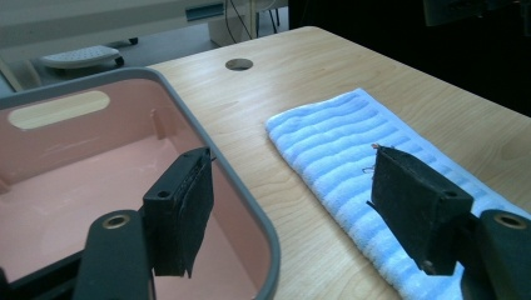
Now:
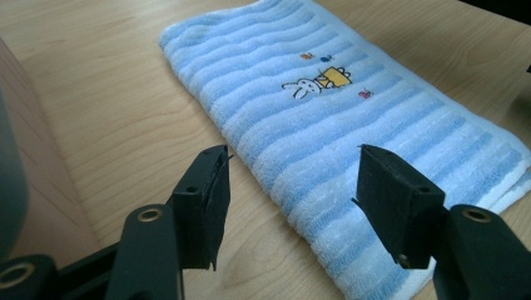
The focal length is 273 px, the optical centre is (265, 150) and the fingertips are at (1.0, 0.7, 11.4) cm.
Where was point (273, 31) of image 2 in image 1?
[348, 124]
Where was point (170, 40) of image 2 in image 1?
[275, 127]
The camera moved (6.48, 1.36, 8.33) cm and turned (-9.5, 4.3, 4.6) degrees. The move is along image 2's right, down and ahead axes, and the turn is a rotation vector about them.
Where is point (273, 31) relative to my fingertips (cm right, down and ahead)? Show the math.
Same point in image 1: (348, 124)
Lens distortion: small
With the camera's turn undone = (348, 124) rotated by (9.5, -4.3, -4.6) degrees = (324, 72)
Disparity in x = 324 - 273 = 51 px
Pixels from centre = 324 - 265 = 59 px
Depth = (focal length × move right - pixels from centre × move ahead) / disparity = (273 × 6.48 - 59 × 8.33) / 51 = (1769.04 - 491.47) / 51 = 1277.57 / 51 = 25.1 cm
Right of the camera = (x - centre x) × depth / focal length = (273 - 265) × 25.1 / 273 = 0.7 cm
Down from the camera = (y - centre y) × depth / focal length = (31 - 150) × 25.1 / 273 = -10.9 cm
From the fingertips = (right, down, depth) - fingertips = (0.7, -10.9, 25.1) - (1.0, 0.7, 11.4) = (-0.3, -11.6, 13.7) cm
Between the fingers? no
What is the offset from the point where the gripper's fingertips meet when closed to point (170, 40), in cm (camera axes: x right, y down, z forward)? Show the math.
Same point in image 1: (275, 127)
Lens distortion: small
With the camera's turn undone = (275, 127) rotated by (9.5, -4.3, -4.6) degrees = (251, 80)
Disparity in x = 251 - 170 = 81 px
Pixels from centre = 251 - 265 = -14 px
Depth = (focal length × move right - pixels from centre × move ahead) / disparity = (273 × 6.48 - (-14) × 8.33) / 81 = (1769.04 - (-116.62)) / 81 = 1885.66 / 81 = 23.3 cm
Right of the camera = (x - centre x) × depth / focal length = (170 - 265) × 23.3 / 273 = -8.1 cm
Down from the camera = (y - centre y) × depth / focal length = (40 - 150) × 23.3 / 273 = -9.4 cm
From the fingertips = (right, down, depth) - fingertips = (-8.1, -9.4, 23.3) - (1.0, 0.7, 11.4) = (-9.1, -10.1, 11.9) cm
Between the fingers? no
